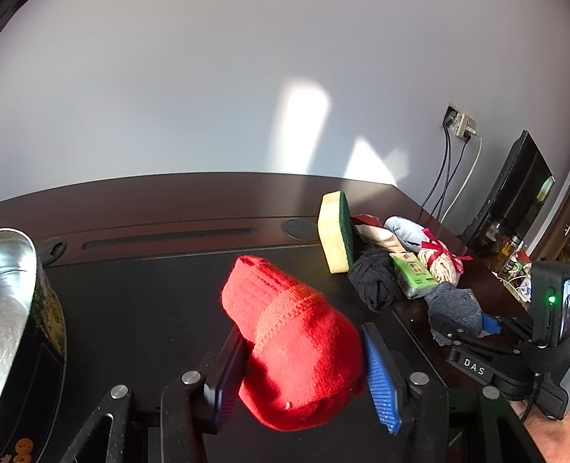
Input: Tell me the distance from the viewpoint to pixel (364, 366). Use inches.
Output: 3.4 in.
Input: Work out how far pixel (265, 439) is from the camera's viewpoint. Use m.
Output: 0.135 m.
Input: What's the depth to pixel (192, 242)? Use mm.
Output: 305 mm.
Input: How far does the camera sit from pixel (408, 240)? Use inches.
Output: 14.9 in.
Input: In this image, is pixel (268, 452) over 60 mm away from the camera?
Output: Yes.
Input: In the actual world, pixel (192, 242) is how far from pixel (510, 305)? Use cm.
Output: 55.9 cm.
